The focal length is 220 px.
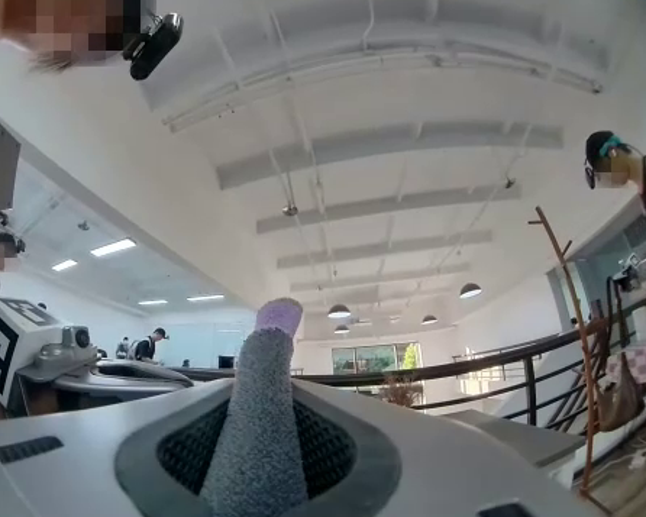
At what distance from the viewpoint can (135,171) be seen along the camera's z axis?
1.45 meters

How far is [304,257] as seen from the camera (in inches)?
226.54

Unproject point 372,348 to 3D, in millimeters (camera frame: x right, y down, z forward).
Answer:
(1820, 3052, 7419)

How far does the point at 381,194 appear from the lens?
410.4 cm

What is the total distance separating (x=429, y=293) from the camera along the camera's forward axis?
7690 mm

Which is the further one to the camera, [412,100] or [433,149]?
[433,149]

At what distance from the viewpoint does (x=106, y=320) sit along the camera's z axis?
14.231 ft

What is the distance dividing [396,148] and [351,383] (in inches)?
113.98

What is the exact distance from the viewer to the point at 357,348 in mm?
7417

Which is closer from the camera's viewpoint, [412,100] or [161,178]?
[161,178]

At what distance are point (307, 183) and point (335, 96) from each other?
1.52m

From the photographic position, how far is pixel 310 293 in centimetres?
731.6

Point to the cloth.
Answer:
[255, 448]

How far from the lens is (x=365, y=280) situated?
6876 millimetres

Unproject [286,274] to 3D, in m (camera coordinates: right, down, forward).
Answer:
(-1.047, 0.453, 6.242)

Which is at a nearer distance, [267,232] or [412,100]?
[412,100]

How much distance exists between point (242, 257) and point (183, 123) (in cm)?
233.9

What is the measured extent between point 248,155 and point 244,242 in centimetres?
160.7
